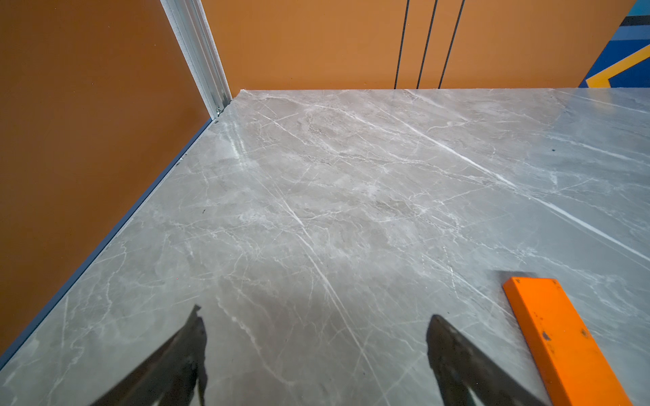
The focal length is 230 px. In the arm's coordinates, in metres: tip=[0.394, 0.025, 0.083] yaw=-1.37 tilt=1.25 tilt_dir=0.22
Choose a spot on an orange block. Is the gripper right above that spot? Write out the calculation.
Orange block: at (579, 377)
Going straight down, the gripper lands at: (324, 367)
Error right in the picture ≈ 0.134 m
Error up in the picture ≈ -0.010 m
Picture right, in the arm's axes = (cos(yaw), sin(yaw)) = (cos(-1.37), sin(-1.37)) = (0.199, -0.980)
Picture up, in the arm's axes = (-sin(yaw), cos(yaw)) = (0.980, 0.199)
Move = error right × picture right + error up × picture up = 0.134 × (0.199, -0.980) + (-0.010) × (0.980, 0.199) = (0.017, -0.133) m
Target = tip + move = (0.394, 0.025) + (0.017, -0.133) = (0.411, -0.108) m
Length of the move = √(0.017² + (-0.133)²) = 0.134 m
Lined up (within 0.02 m)? 0.134 ≥ 0.02, so no
